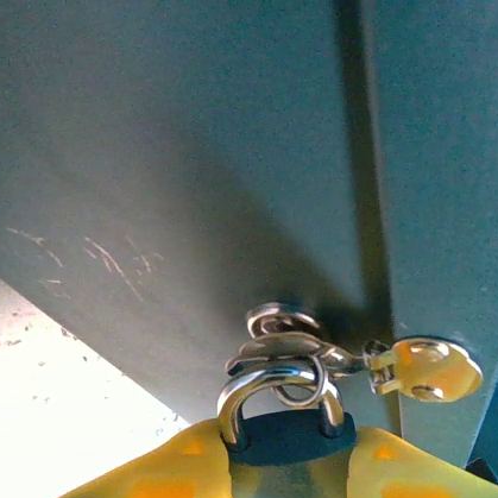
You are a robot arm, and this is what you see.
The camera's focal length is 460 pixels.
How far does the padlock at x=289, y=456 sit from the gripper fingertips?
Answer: It measures 17 mm.
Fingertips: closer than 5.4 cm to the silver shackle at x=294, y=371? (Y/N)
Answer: Y
